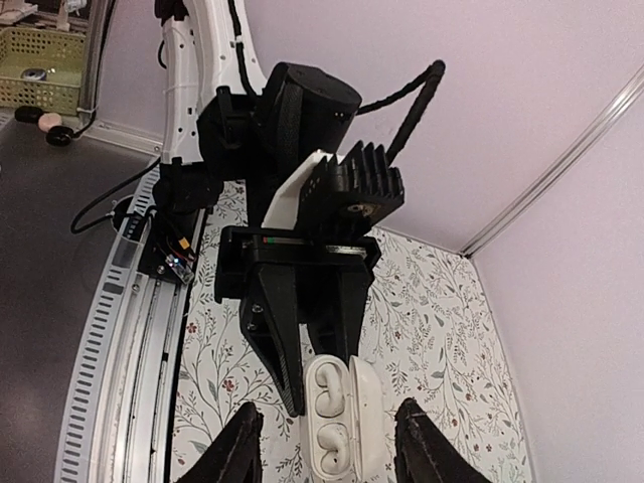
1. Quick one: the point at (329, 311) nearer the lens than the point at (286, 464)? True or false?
True.
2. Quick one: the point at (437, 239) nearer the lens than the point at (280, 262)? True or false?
False.
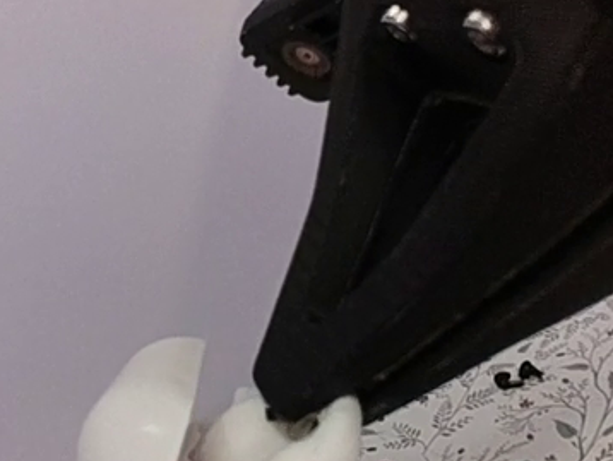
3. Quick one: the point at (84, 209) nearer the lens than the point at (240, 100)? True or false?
True.
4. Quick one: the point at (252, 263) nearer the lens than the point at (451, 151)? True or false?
False.
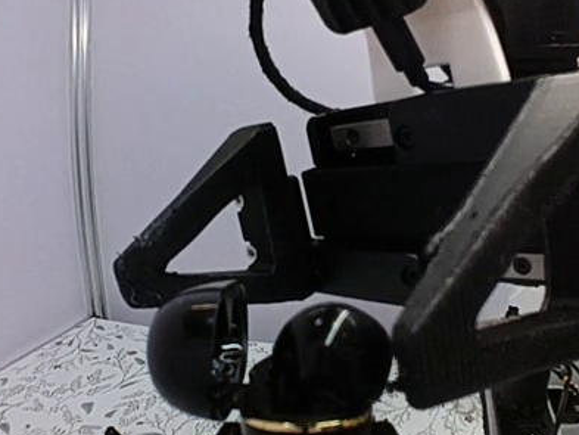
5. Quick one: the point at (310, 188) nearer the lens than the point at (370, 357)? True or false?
False.
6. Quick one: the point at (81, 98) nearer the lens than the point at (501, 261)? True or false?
False.
